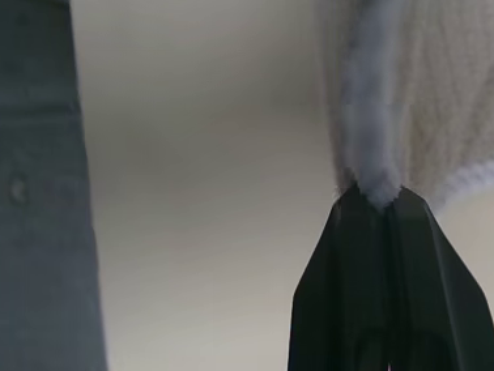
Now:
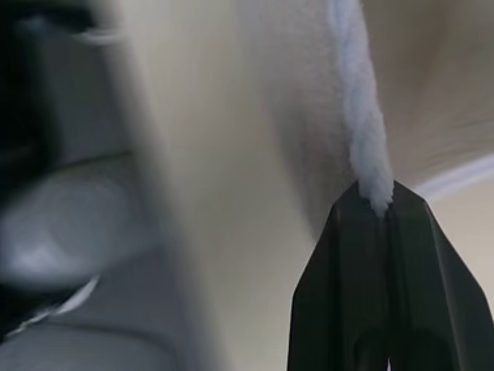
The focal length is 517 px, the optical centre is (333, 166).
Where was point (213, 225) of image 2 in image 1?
[133, 109]
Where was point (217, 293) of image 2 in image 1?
[117, 196]
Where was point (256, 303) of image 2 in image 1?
[167, 218]
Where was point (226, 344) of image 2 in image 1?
[113, 263]
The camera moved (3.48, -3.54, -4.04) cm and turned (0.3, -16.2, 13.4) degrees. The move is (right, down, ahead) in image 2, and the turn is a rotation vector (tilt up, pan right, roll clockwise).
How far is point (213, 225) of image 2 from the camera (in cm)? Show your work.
Match in image 1: (133, 109)
Lens distortion: small
Corrected for the turn = (133, 109) rotated by (-0.3, 16.2, -13.4) degrees = (280, 144)
Disparity in y = 144 - 225 = -81 px
Pixels from centre = 144 - 166 = -22 px
Depth = (focal length * move down - pixels from centre * move ahead) / disparity = (517 * (-3.54) - (-22) * (-4.04)) / (-81) = (-1830.18 - 88.88) / (-81) = -1919.06 / (-81) = 23.7 cm
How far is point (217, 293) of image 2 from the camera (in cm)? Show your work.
Match in image 1: (117, 196)
Lens distortion: small
Corrected for the turn = (117, 196) rotated by (-0.3, 16.2, -13.4) degrees = (285, 226)
Disparity in x = 285 - 217 = 68 px
Pixels from centre = 285 - 333 = -48 px
Depth = (focal length * move right - pixels from centre * move ahead) / disparity = (517 * 3.48 - (-48) * (-4.04)) / 68 = (1799.16 - 193.92) / 68 = 1605.24 / 68 = 23.6 cm
